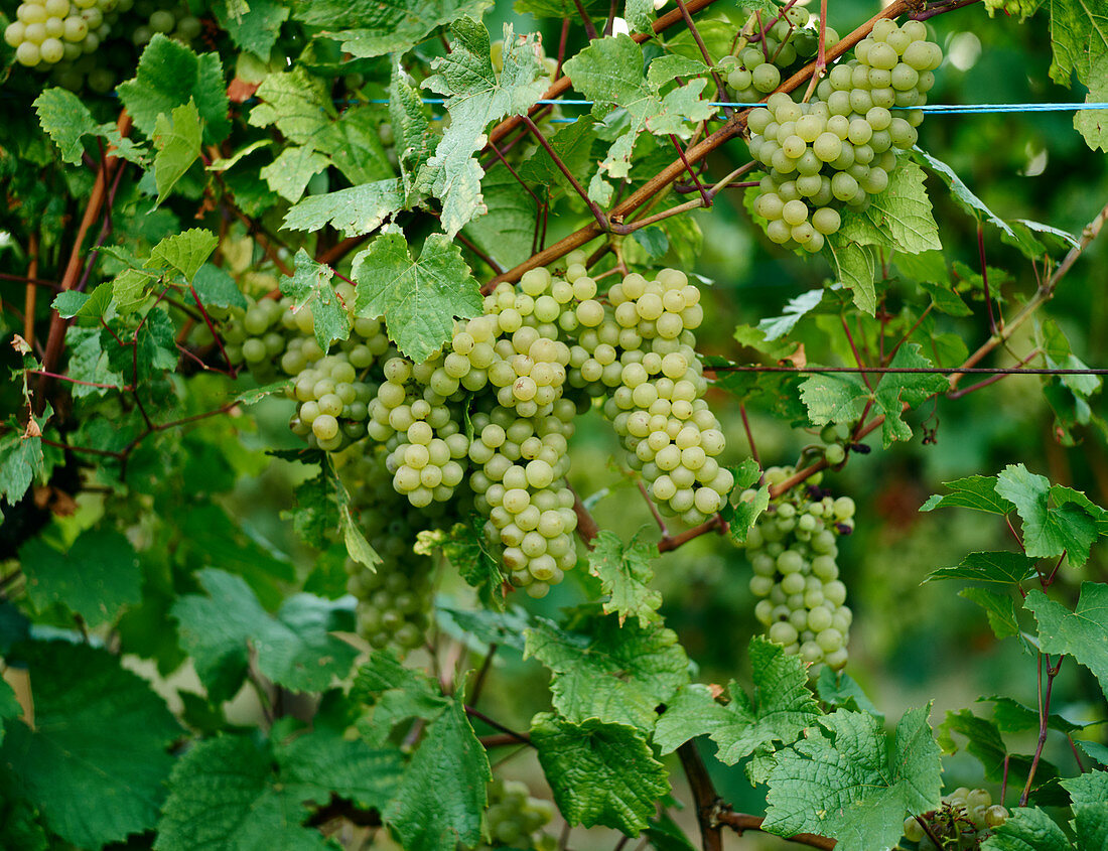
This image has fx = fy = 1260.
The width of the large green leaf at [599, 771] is 9cm.
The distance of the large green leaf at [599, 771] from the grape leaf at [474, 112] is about 37cm.
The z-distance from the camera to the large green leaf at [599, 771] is 72cm.
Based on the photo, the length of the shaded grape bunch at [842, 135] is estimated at 13cm.
